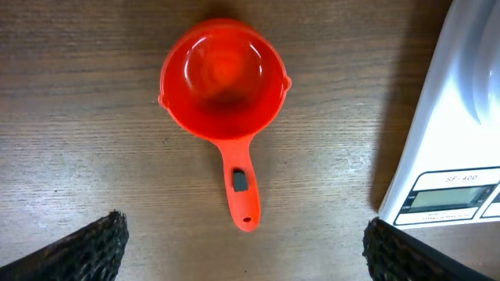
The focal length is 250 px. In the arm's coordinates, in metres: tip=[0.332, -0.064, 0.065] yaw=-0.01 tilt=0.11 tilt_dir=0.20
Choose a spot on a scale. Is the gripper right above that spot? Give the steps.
Scale: pixel (443, 192)
Where the gripper would land: (237, 149)
Offset right in the picture ≈ 0.145 m
Offset up in the picture ≈ -0.035 m
Picture right, in the arm's axes = (cos(yaw), sin(yaw)) = (cos(-0.01), sin(-0.01)) = (1.000, -0.010)
Picture up, in the arm's axes = (-sin(yaw), cos(yaw)) = (0.010, 1.000)
Move = offset right × picture right + offset up × picture up = 0.145 × (1.000, -0.010) + (-0.035) × (0.010, 1.000) = (0.145, -0.036) m
Target = tip + move = (0.332, -0.064) + (0.145, -0.036) = (0.477, -0.100) m
Distance to move = √(0.145² + (-0.036)²) = 0.149 m
Lined up (within 0.02 m)? 0.149 ≥ 0.02, so no
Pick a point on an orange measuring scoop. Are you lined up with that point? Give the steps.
Orange measuring scoop: pixel (226, 82)
Where the gripper would land: (237, 149)
Offset right in the picture ≈ -0.005 m
Offset up in the picture ≈ 0.041 m
Picture right, in the arm's axes = (cos(yaw), sin(yaw)) = (cos(-0.01), sin(-0.01)) = (1.000, -0.010)
Picture up, in the arm's axes = (-sin(yaw), cos(yaw)) = (0.010, 1.000)
Move = offset right × picture right + offset up × picture up = -0.005 × (1.000, -0.010) + 0.041 × (0.010, 1.000) = (-0.005, 0.041) m
Target = tip + move = (0.332, -0.064) + (-0.005, 0.041) = (0.327, -0.023) m
Distance to move = √((-0.005)² + 0.041²) = 0.041 m
Lined up (within 0.02 m)? 0.041 ≥ 0.02, so no
